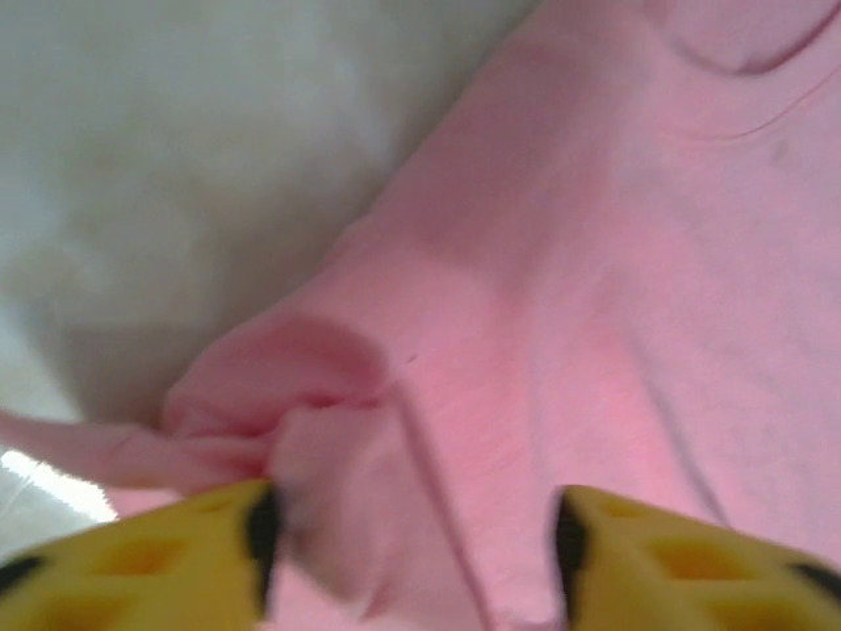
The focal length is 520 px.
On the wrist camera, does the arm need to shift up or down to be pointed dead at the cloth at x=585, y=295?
Up

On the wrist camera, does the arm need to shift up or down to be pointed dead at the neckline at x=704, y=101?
Up

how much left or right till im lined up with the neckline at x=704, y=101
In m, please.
Right 0.086 metres

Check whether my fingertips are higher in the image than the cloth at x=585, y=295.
No

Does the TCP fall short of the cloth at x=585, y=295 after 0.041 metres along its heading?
Yes

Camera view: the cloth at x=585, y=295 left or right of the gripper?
Right

